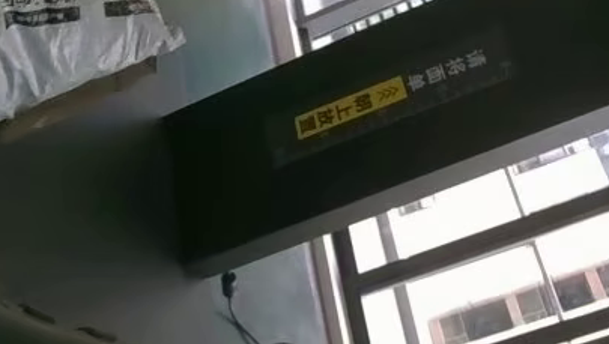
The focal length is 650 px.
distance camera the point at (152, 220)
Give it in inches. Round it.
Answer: Maybe 20 in.
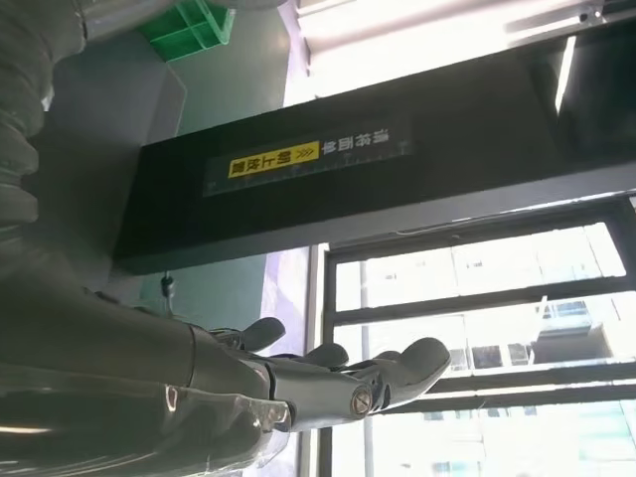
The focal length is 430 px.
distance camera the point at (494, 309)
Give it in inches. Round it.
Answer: Maybe 113 in.
